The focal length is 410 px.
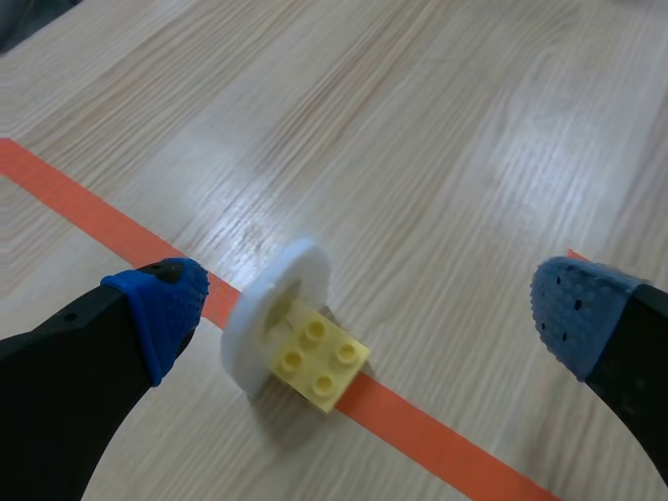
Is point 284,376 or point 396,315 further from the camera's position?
point 396,315

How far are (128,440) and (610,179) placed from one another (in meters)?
0.295

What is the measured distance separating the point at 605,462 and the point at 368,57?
27.6 centimetres

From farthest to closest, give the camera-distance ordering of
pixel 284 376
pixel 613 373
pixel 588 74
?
1. pixel 588 74
2. pixel 284 376
3. pixel 613 373

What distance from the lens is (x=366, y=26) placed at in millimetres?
306

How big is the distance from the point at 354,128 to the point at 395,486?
202 mm

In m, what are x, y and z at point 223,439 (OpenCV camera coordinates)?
(-0.051, 0.081, 0.183)

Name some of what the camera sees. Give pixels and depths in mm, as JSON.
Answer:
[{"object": "yellow brick", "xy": [318, 360], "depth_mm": 177}]

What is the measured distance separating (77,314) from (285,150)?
0.196 m

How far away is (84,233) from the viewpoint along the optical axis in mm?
231

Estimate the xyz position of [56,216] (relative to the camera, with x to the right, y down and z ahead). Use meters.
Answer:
(-0.163, -0.025, 0.236)

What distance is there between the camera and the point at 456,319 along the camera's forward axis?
207mm

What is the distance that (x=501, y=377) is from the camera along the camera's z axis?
194 mm

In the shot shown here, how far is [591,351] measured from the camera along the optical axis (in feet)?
0.290

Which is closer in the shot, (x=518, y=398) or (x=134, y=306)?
(x=134, y=306)

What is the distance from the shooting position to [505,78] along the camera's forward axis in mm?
281

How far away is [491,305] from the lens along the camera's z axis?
0.688ft

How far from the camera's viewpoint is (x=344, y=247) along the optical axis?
8.87 inches
